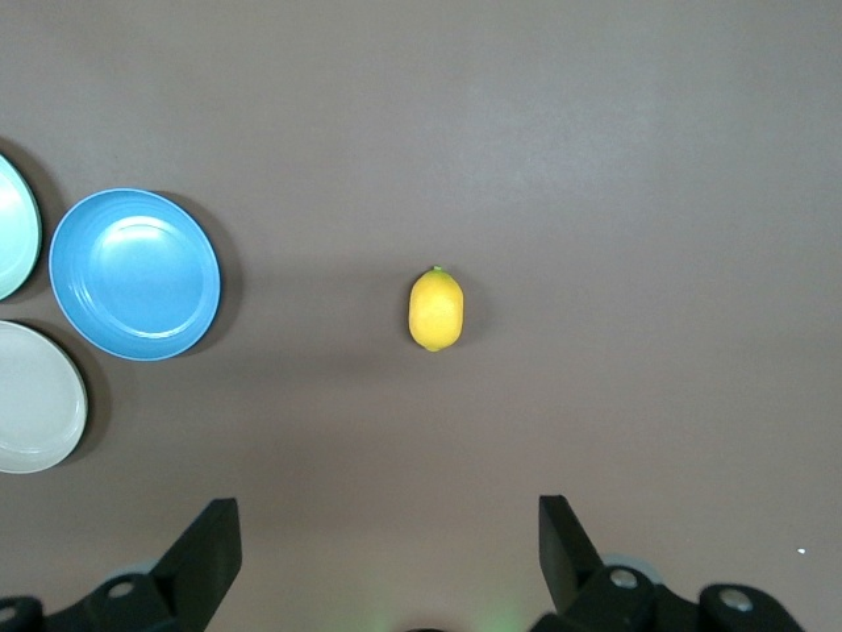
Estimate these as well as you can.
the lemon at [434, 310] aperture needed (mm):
59
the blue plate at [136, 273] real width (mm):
201
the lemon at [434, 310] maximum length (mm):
93
